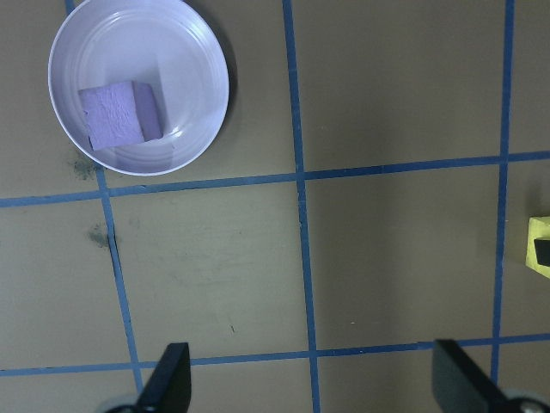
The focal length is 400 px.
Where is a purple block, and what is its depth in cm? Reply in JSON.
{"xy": [121, 114], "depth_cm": 40.2}
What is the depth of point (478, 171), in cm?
46.7
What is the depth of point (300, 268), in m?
0.50
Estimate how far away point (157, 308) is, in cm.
51.4
